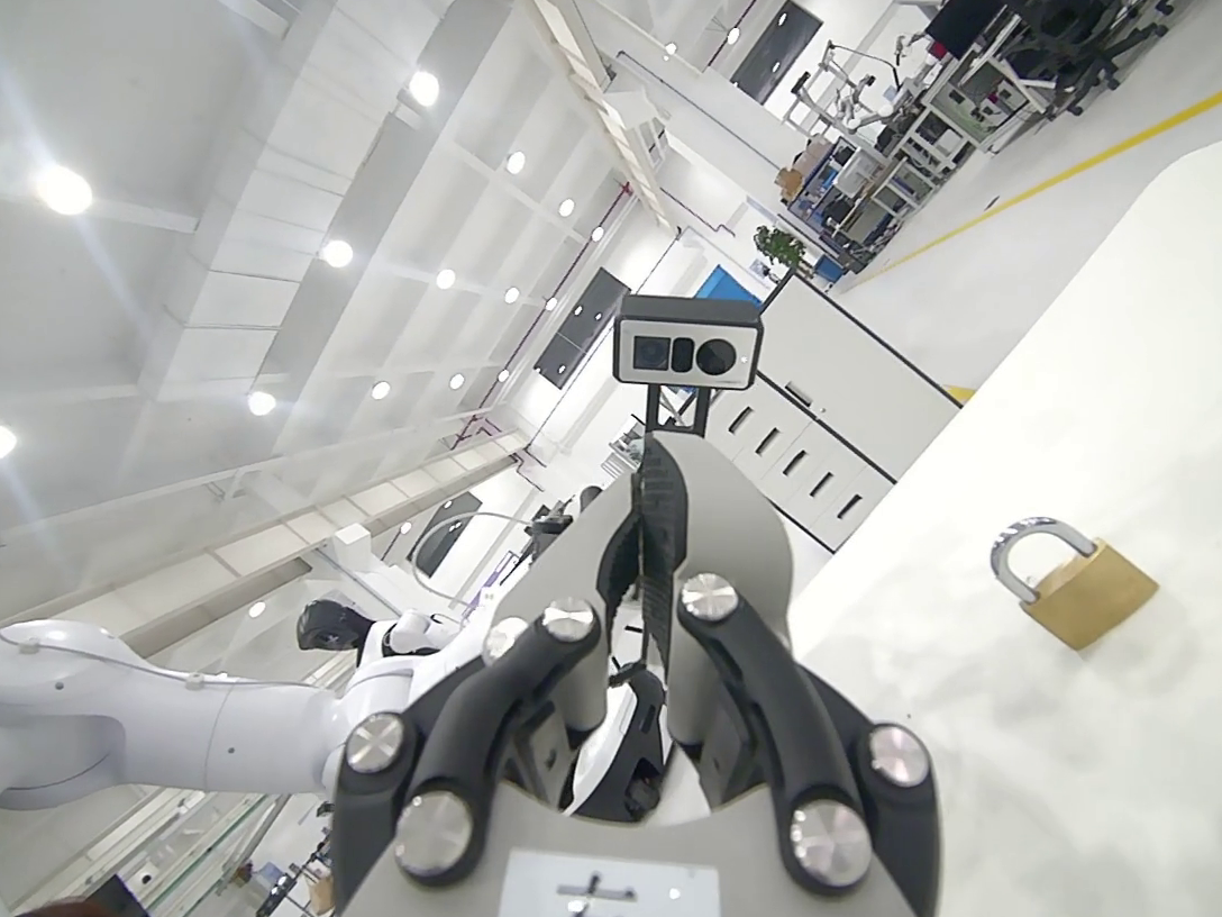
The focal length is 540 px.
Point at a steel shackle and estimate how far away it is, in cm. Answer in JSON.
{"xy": [1040, 524], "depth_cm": 22.1}
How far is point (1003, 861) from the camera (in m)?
0.198
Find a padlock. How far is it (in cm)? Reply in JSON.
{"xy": [1091, 595], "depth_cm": 22.0}
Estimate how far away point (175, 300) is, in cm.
311.2
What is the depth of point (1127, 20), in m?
3.121
